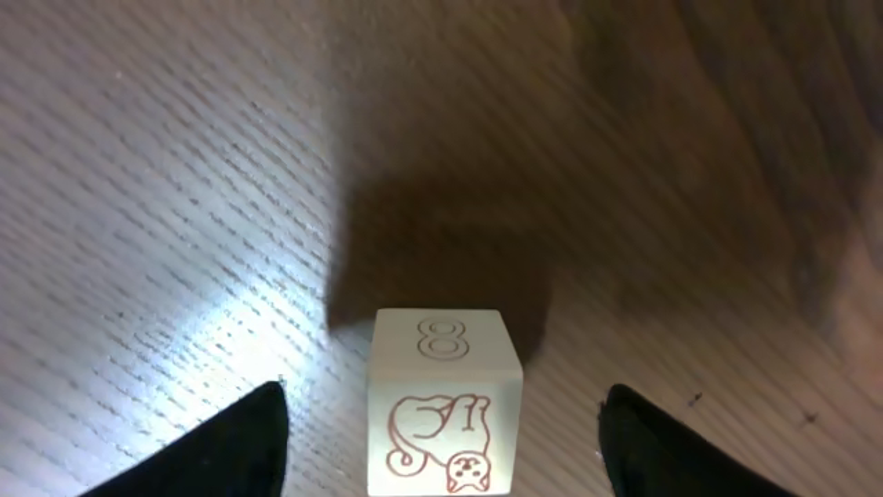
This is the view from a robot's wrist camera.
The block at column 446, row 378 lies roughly 1.5 centimeters from the fingertips.
